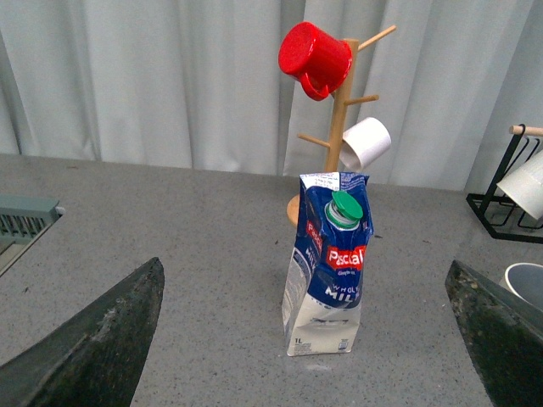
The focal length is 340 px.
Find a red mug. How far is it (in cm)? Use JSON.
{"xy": [316, 58], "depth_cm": 40.7}
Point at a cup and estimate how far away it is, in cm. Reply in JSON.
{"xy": [366, 140], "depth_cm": 52.2}
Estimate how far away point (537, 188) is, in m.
0.509
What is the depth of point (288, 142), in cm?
67.5
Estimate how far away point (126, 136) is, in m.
0.707
